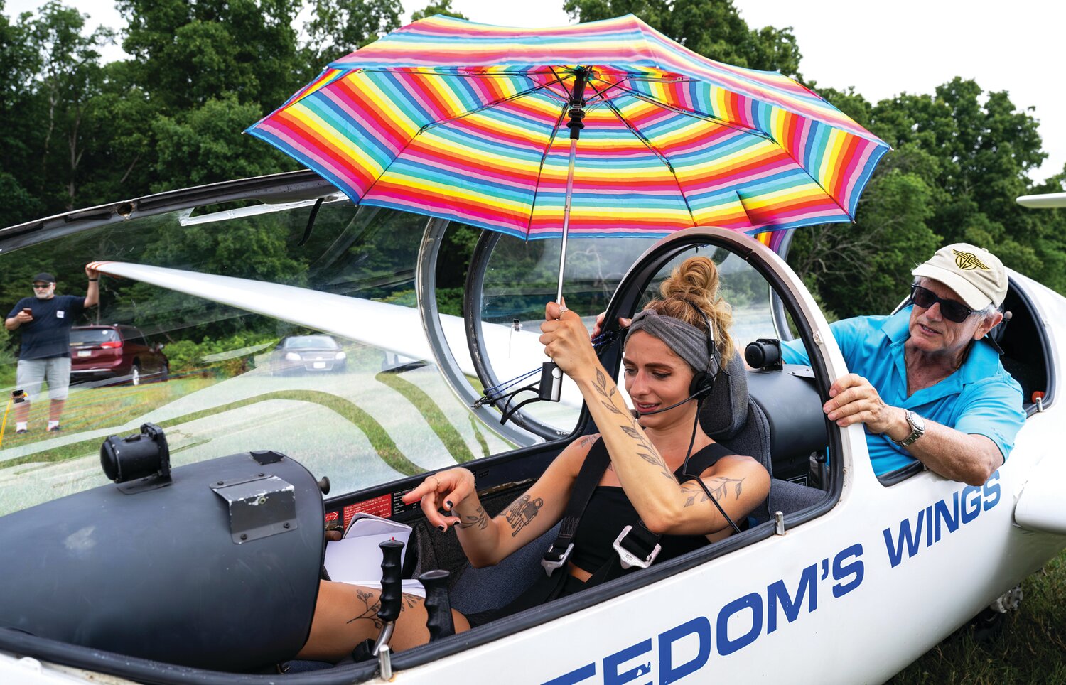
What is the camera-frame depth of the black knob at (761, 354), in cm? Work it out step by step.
Edges: (743, 353), (781, 353)
True span across the line of sight ≈ 14.5 cm
Span in the image = 781 - 743 = 38 px
Focal length ≈ 700 px
Depth = focal length · true span / span in the image = 700 · 14.5 / 38 = 267.1 cm
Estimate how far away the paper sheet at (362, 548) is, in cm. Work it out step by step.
Edges: (325, 548), (406, 548)
True span across the line of sight ≈ 28.2 cm
Span in the image = 406 - 325 = 81 px
Depth = focal length · true span / span in the image = 700 · 28.2 / 81 = 243.7 cm
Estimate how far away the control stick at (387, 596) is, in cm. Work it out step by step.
Edges: (392, 538), (387, 643)
True span across the line of sight ≈ 21.0 cm
Span in the image = √((392 - 387)² + (643 - 538)²) = 105 px
Depth = focal length · true span / span in the image = 700 · 21.0 / 105 = 140.0 cm
